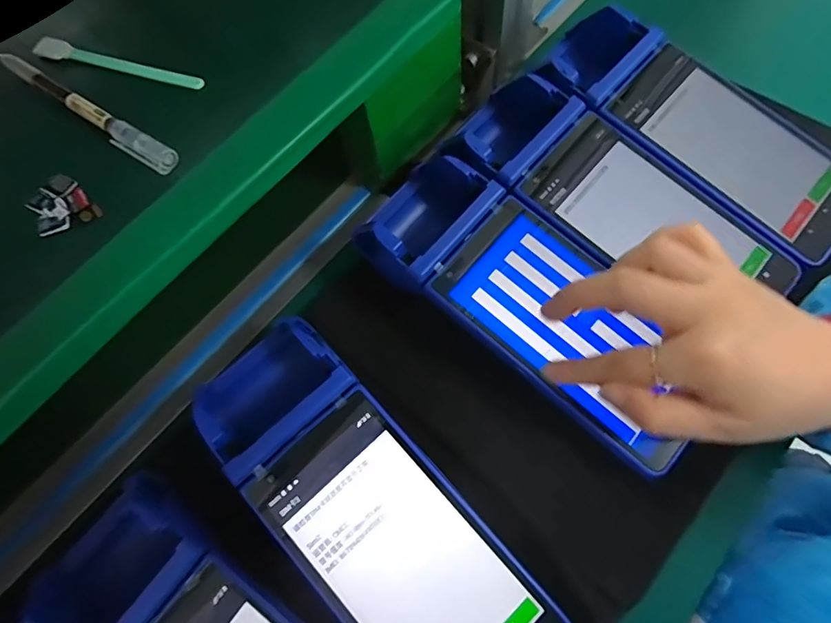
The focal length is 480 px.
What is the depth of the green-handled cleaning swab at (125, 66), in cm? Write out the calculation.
Edges: (35, 45), (204, 86)
Real size: about 10.2 cm
Size in the image = sqrt((204 - 35)^2 + (86 - 45)^2) = 174 px
Distance from the camera = focal length * real size / size in the image = 480 * 10.2 / 174 = 28.1 cm
